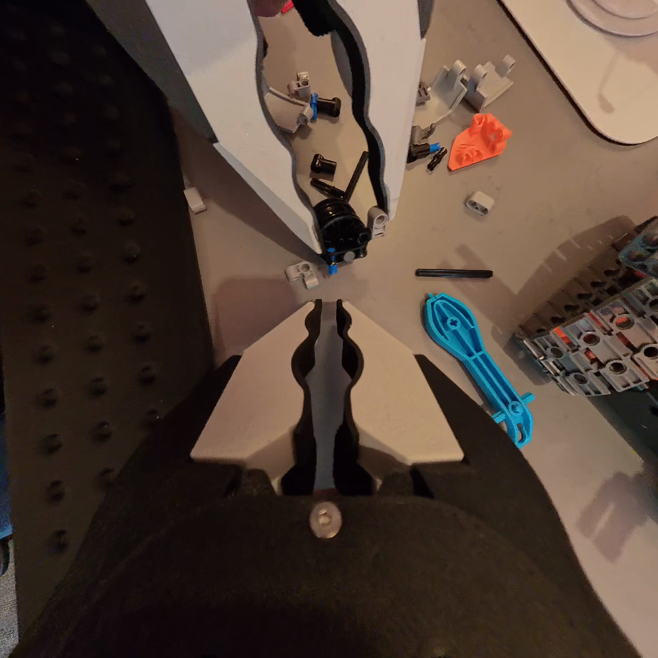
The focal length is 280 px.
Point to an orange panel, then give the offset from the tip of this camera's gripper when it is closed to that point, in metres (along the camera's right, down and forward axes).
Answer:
[477, 146], offset (0.098, -0.107, 0.031)

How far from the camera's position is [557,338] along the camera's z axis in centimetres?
13.1

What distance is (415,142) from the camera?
0.593 feet

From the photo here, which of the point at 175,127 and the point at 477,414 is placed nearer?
the point at 477,414

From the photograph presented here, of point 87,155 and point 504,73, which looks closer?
point 87,155

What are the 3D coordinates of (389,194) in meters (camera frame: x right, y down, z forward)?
(0.027, -0.060, 0.122)

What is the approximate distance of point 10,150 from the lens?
15.4cm

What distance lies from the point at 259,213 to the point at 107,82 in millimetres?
114

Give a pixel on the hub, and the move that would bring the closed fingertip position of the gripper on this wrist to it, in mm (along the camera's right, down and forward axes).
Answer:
(338, 228), offset (4, -38, -8)

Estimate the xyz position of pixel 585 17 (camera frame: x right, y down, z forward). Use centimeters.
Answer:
(18.9, -23.0, 20.4)

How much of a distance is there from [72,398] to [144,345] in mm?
40

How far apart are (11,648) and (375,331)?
1.88m

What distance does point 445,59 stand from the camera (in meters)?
0.20

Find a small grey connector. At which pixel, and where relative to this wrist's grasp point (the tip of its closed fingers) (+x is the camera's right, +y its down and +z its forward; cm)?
[302,276], offset (-1.6, -1.7, 1.5)

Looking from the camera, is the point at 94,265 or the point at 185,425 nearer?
the point at 185,425

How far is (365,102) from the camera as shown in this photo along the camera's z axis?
3.78 inches

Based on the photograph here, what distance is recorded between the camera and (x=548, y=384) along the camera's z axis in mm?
164

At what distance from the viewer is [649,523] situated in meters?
0.15

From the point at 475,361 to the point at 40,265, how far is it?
239 mm

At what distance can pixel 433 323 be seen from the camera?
163 millimetres
